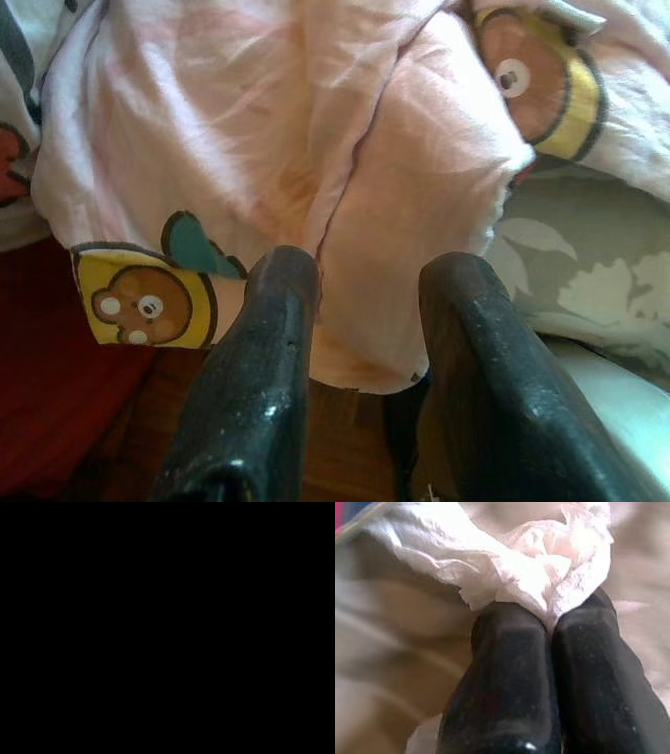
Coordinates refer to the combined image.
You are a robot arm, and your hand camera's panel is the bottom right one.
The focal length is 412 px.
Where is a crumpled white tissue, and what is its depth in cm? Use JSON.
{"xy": [529, 563], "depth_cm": 8.8}
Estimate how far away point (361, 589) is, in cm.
9.7
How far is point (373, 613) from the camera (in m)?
0.098
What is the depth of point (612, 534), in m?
0.098
